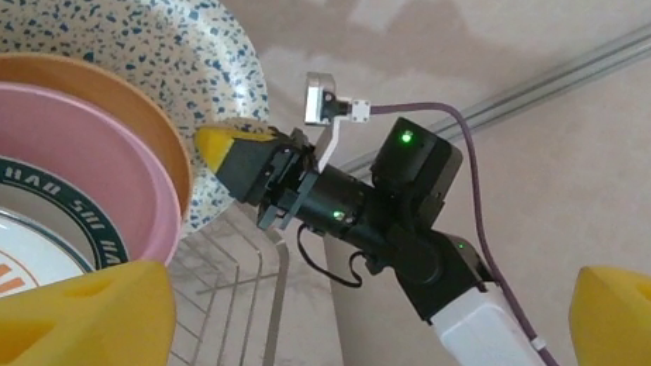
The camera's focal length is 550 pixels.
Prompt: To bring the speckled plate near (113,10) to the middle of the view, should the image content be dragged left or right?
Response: right

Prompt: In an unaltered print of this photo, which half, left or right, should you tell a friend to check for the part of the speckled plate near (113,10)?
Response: left

